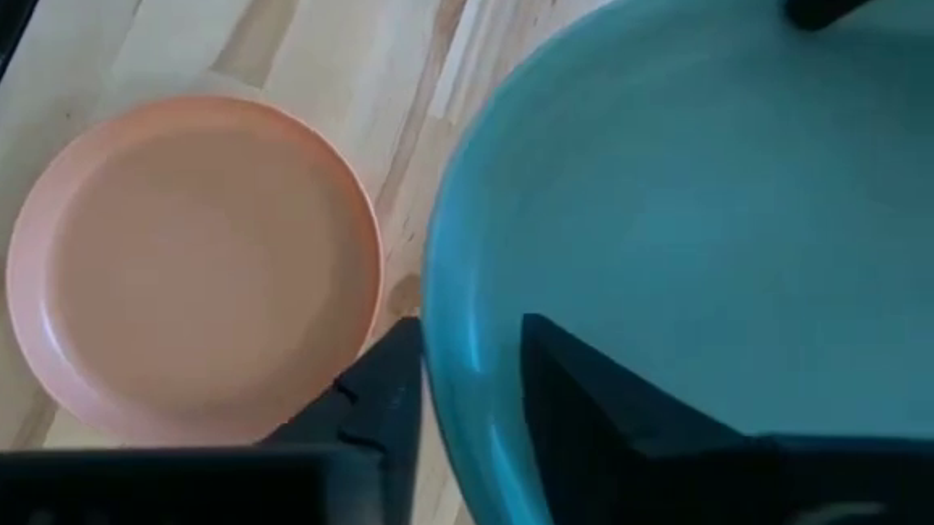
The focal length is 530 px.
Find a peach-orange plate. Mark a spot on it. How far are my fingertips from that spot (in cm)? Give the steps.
Where the fingertips would meet: pixel (477, 339), depth ≈ 10.9 cm
Peach-orange plate: pixel (196, 251), depth ≈ 28.8 cm
Forward = object depth − fingertip depth = 28.8 − 10.9 = 17.9 cm
Right of the fingertips ≈ -13.8 cm
Down from the fingertips ≈ -1.8 cm
Straight-line distance = √(forward² + right² + down²) = √(17.9² + (-13.8)² + (-1.8)²) = 22.7 cm
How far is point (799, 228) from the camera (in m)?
0.140
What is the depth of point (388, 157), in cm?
30.8
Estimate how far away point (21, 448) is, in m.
0.269
